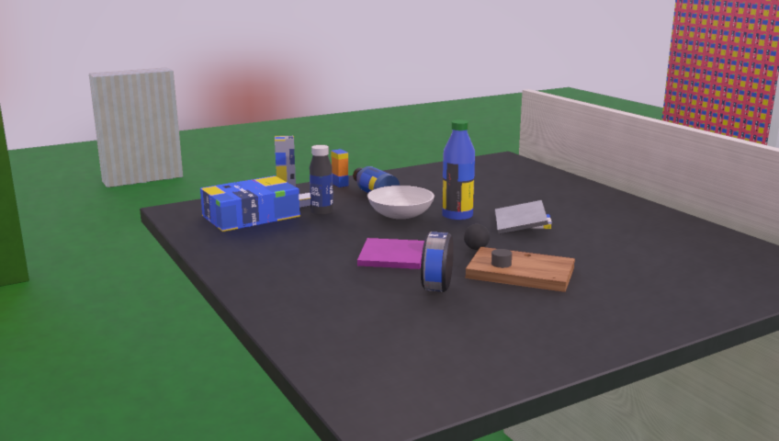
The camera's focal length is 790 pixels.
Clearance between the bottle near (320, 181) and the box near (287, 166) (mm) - 58 mm
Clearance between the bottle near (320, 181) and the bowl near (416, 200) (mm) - 68 mm
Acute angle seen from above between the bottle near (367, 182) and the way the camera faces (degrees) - 32 degrees
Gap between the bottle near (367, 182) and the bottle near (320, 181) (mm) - 91 mm
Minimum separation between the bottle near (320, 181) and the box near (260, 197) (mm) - 30 mm
